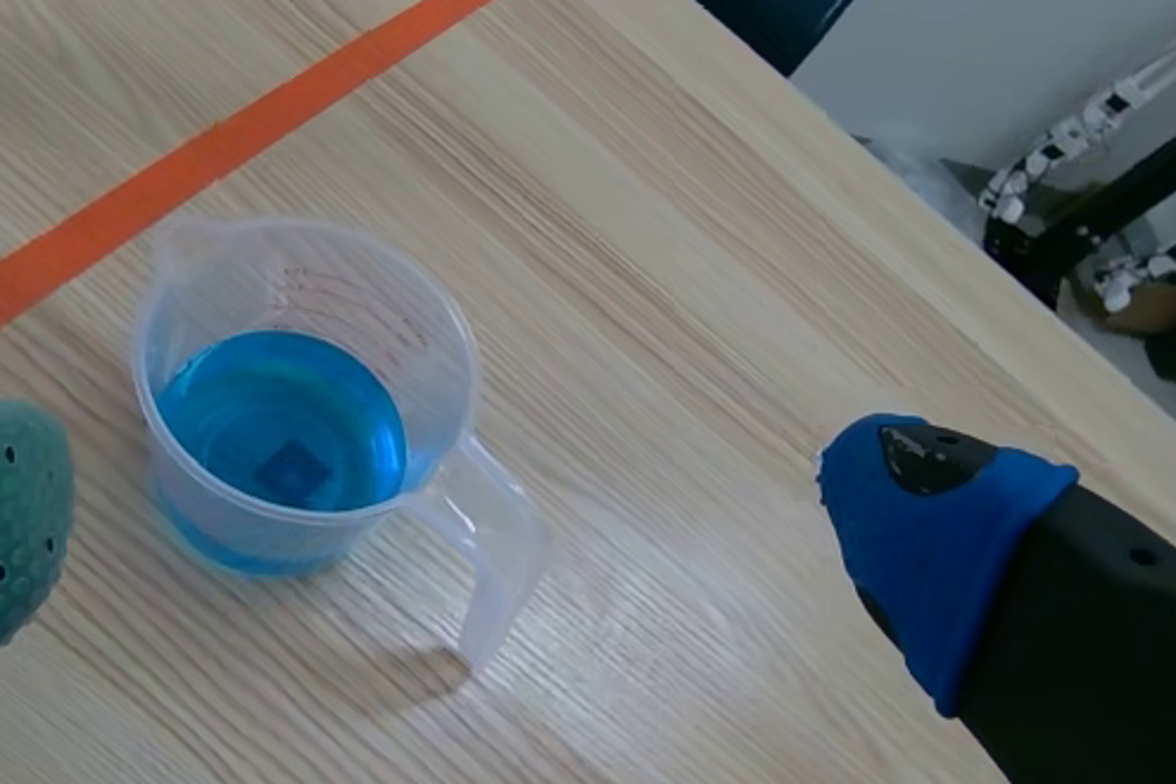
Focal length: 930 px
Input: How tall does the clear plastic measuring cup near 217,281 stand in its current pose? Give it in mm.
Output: approximately 85 millimeters
